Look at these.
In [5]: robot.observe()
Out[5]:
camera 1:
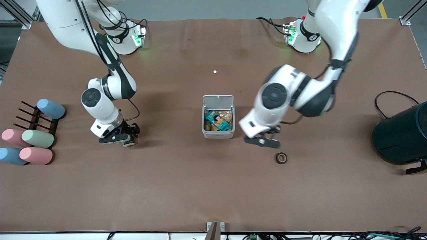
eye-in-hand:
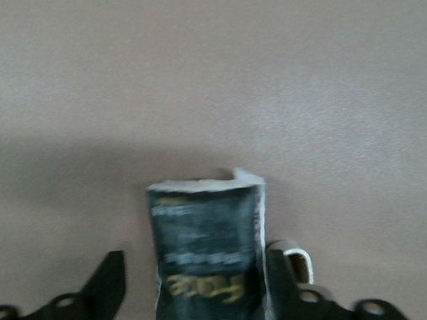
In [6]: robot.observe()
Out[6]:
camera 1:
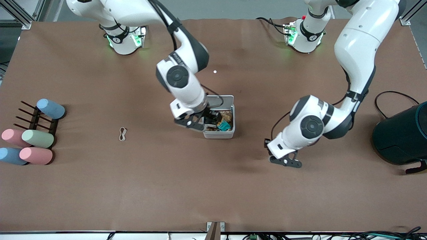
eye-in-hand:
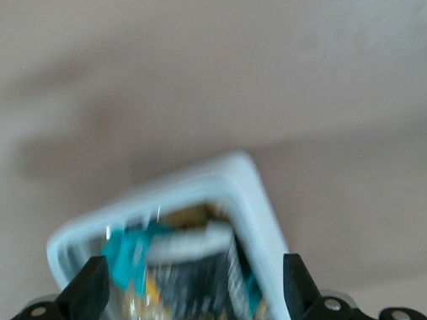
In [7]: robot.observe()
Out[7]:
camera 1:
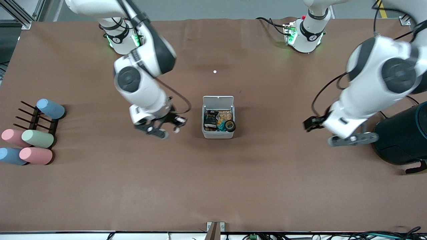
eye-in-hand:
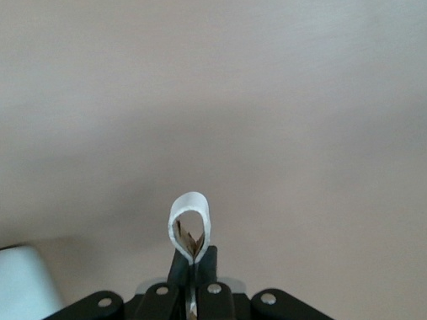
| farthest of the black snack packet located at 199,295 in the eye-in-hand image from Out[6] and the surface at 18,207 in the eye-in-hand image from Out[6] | The surface at 18,207 in the eye-in-hand image from Out[6] |
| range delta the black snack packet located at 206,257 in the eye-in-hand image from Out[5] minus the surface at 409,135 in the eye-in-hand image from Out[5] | -2.6cm |
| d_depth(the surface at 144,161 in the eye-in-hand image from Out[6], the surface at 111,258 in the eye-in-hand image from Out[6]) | 6.3cm |
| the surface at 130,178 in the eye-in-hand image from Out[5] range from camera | 17.5cm |
